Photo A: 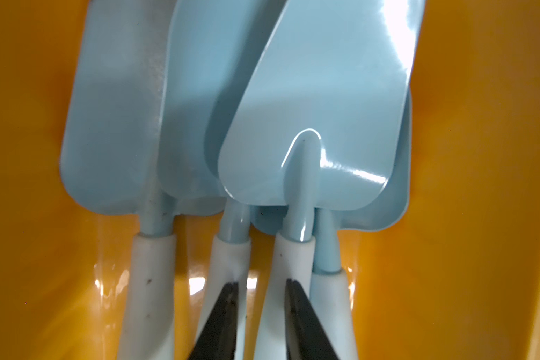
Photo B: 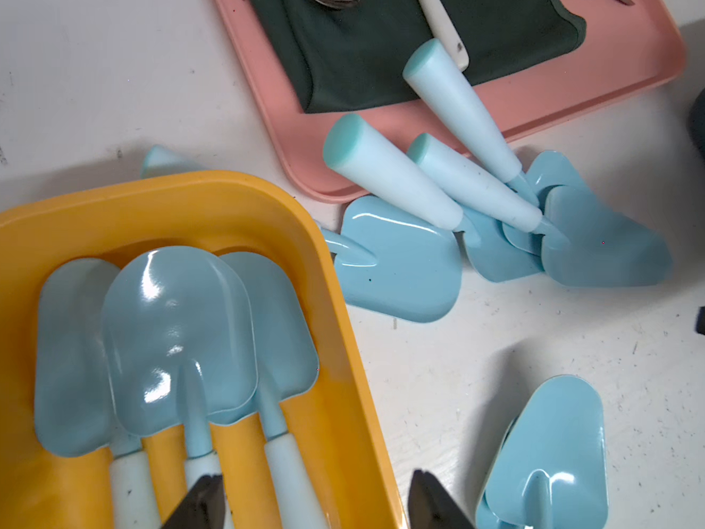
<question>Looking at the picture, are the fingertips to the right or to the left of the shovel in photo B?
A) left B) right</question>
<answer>B</answer>
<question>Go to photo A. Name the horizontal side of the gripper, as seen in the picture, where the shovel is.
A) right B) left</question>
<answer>B</answer>
